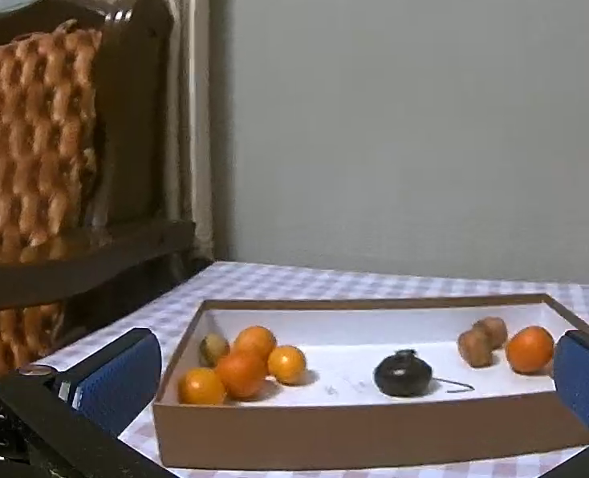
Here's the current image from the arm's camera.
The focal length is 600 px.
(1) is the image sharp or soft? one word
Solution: soft
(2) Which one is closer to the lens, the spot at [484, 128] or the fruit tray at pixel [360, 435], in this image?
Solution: fruit tray at pixel [360, 435]
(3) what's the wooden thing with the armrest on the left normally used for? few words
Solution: sitting on
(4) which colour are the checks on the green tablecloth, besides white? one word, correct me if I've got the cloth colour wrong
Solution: purple
